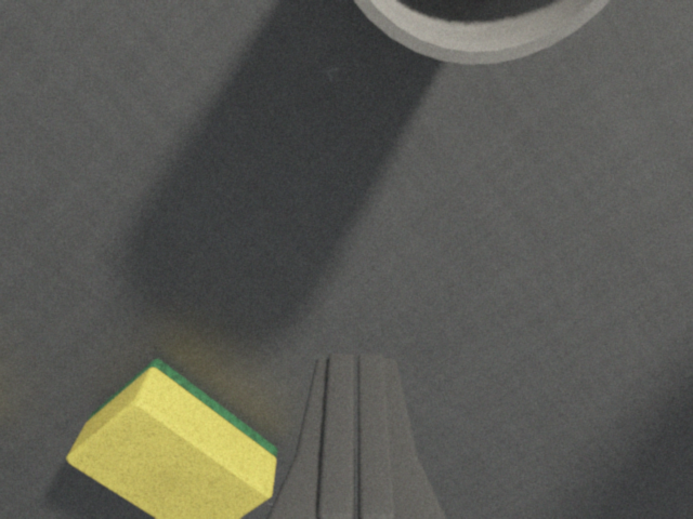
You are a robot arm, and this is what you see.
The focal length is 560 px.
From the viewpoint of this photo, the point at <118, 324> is 11 inches away.
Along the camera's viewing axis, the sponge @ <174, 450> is 10 inches out.
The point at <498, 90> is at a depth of 9 inches.
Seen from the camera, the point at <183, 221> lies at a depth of 10 inches.
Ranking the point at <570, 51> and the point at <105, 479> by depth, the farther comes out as the point at <105, 479>.
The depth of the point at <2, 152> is 9 inches.
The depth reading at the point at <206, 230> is 10 inches.
